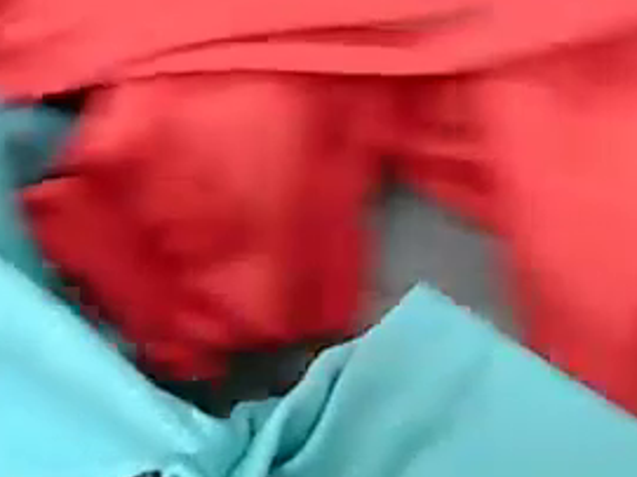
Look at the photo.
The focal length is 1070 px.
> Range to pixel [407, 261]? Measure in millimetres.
About 255 mm
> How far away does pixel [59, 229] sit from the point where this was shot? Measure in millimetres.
About 218 mm
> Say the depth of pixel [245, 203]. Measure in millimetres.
About 225 mm
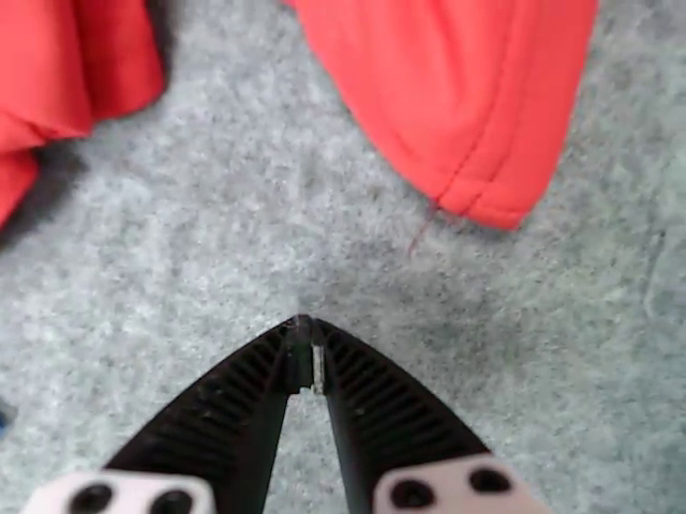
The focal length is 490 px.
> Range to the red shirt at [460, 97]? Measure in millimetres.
About 85 mm
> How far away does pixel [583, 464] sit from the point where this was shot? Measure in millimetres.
About 134 mm
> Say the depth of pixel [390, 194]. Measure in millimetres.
About 113 mm
